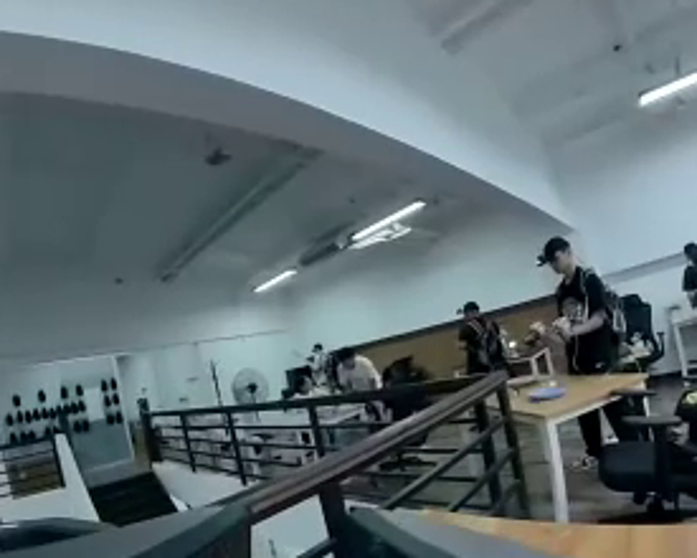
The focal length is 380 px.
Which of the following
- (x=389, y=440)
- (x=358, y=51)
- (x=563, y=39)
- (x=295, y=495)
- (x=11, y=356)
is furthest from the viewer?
(x=11, y=356)

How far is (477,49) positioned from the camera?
10.099ft

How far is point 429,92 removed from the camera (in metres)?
2.355

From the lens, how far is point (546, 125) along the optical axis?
14.464ft

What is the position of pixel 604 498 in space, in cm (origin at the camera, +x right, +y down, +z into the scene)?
(170.5, 134.9, 204.9)

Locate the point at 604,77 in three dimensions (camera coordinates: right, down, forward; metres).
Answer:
(2.759, -2.191, 3.633)

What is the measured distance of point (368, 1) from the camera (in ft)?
7.239

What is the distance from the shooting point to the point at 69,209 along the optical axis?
3455 millimetres

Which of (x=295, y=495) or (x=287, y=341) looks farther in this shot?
(x=287, y=341)

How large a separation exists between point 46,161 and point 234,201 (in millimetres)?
2179

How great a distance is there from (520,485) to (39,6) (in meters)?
2.678

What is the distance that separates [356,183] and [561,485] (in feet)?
12.801

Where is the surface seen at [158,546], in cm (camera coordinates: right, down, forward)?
(-4.0, 5.7, 6.4)

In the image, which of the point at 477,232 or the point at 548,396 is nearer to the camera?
the point at 548,396

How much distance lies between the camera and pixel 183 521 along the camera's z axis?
0.080m

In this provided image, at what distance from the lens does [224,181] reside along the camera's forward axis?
4.009m

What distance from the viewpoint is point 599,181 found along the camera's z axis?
14.884 ft

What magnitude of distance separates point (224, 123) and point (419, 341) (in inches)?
189.73

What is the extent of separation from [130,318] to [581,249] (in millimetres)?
6355

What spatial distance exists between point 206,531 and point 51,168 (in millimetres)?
3903

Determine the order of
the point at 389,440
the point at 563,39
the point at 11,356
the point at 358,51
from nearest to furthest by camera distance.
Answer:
the point at 389,440 < the point at 358,51 < the point at 563,39 < the point at 11,356

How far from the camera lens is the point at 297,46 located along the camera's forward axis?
147.3cm

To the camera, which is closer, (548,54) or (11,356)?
(548,54)
